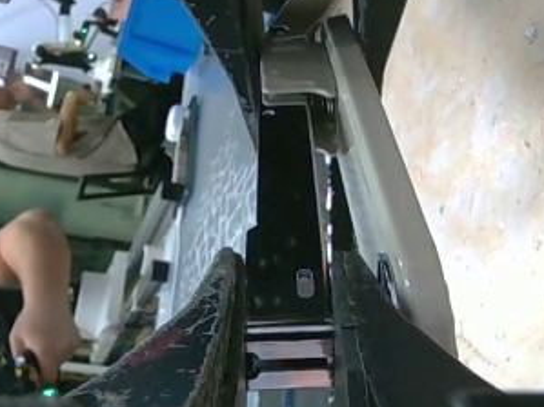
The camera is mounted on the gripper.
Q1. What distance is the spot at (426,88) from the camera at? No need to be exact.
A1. 36 centimeters.

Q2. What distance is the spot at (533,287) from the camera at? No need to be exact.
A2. 26 centimeters.

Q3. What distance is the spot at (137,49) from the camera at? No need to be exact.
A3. 108 centimeters.

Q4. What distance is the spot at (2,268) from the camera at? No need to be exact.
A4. 110 centimeters.

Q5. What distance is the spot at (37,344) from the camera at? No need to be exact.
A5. 100 centimeters.

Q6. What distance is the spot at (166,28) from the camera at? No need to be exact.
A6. 105 centimeters.

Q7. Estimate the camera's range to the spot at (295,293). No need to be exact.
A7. 13 centimeters.

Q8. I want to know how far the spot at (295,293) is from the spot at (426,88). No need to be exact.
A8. 26 centimeters.

